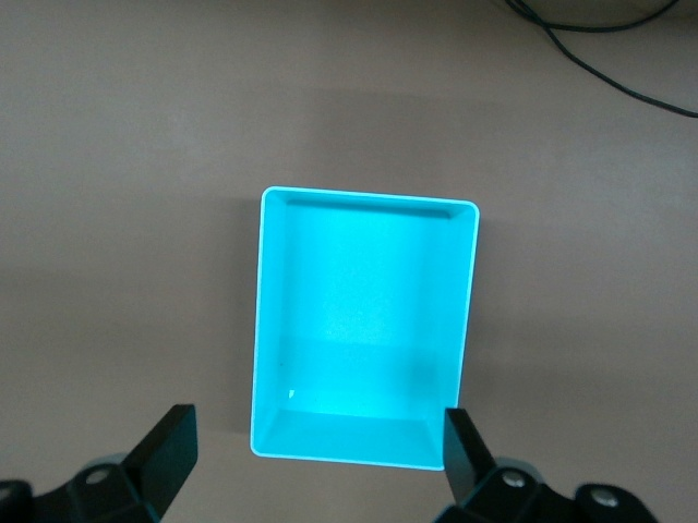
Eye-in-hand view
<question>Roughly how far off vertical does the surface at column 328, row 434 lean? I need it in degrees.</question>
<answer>3°</answer>
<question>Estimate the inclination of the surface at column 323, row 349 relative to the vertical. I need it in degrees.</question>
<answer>89°</answer>
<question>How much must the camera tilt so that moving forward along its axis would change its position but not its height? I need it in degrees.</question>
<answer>83°</answer>
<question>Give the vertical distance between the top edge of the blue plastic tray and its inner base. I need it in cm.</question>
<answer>9.9cm</answer>
